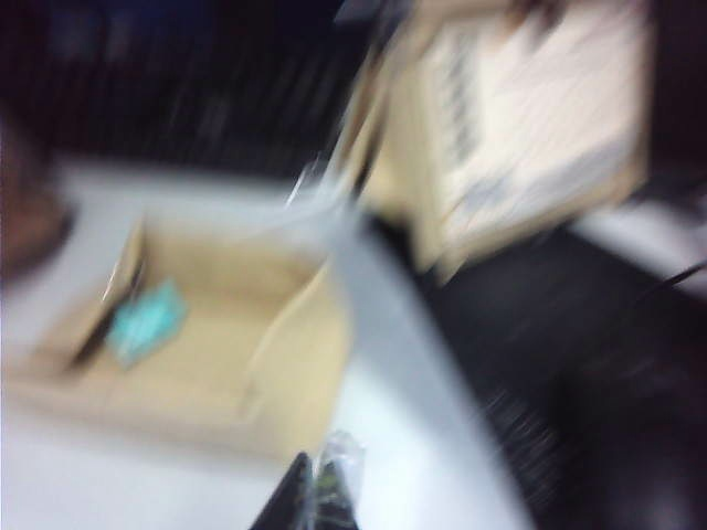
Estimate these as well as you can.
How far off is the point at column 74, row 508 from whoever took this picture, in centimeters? 20.4 cm
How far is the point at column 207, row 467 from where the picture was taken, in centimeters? 21.8 cm
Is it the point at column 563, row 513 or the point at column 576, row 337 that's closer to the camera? the point at column 563, row 513
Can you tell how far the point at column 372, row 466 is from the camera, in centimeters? 22.0 cm
